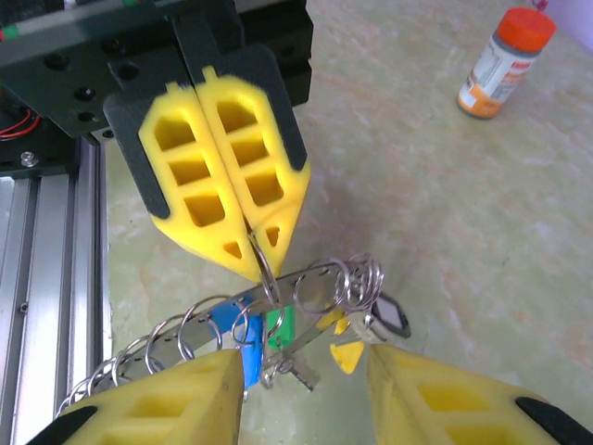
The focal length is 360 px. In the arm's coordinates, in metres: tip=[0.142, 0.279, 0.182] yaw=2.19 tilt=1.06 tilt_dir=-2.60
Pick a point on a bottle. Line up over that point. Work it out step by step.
Bottle: at (523, 31)
Where the gripper would land: (270, 432)
Error right in the picture ~ 0.231 m
Error up in the picture ~ 0.331 m
Picture right, in the arm's axes = (cos(yaw), sin(yaw)) = (cos(2.19), sin(2.19)) = (-0.580, 0.814)
Picture up, in the arm's axes = (-sin(yaw), cos(yaw)) = (-0.814, -0.580)
Move = error right * picture right + error up * picture up = 0.231 * (-0.580, 0.814) + 0.331 * (-0.814, -0.580) = (-0.403, -0.004) m
Target = tip + move = (0.142, 0.279) + (-0.403, -0.004) = (-0.261, 0.275) m
Distance to move = sqrt((-0.403)**2 + (-0.004)**2) = 0.403 m
Already lined up (within 0.02 m)? 0.403 >= 0.02, so no
